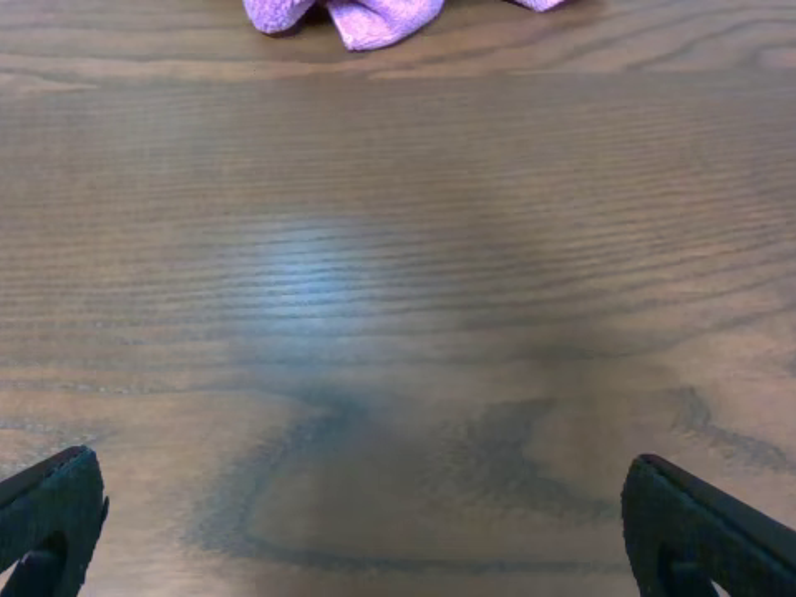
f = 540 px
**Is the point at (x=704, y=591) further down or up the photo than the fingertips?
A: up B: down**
B

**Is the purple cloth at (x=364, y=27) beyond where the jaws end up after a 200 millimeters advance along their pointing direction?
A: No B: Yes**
B

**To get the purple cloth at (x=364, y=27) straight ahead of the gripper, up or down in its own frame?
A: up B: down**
A

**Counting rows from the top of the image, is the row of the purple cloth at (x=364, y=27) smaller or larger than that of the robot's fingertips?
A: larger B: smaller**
B

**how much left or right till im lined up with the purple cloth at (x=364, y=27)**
Right by 2 millimeters

